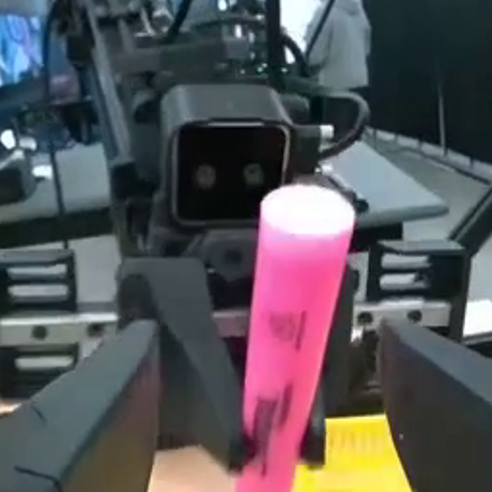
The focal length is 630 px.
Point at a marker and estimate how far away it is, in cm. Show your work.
Location: (280, 342)
Endpoints: (246, 366), (321, 374)
Size in the image = sqrt((321 - 246)^2 + (374 - 366)^2) = 75 px
True size ≈ 1.7 cm
Depth = focal length * true size / size in the image = 630 * 1.7 / 75 = 14.3 cm
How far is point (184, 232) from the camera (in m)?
0.254
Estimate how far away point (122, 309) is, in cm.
21.8
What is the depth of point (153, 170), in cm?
29.9
